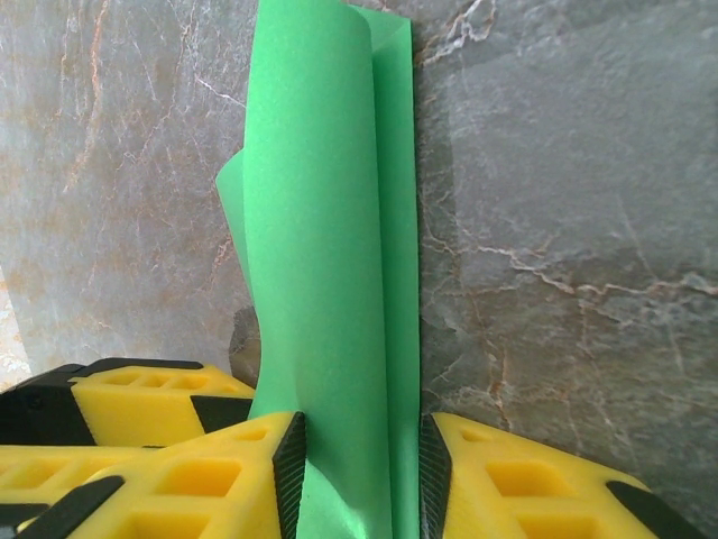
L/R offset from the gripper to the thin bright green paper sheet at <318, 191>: left: 0.008 m
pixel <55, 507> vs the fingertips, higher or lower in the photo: lower
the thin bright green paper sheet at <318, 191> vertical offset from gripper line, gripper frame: up: 0.052 m
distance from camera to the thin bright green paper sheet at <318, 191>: 0.072 m
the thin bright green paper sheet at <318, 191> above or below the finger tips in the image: above
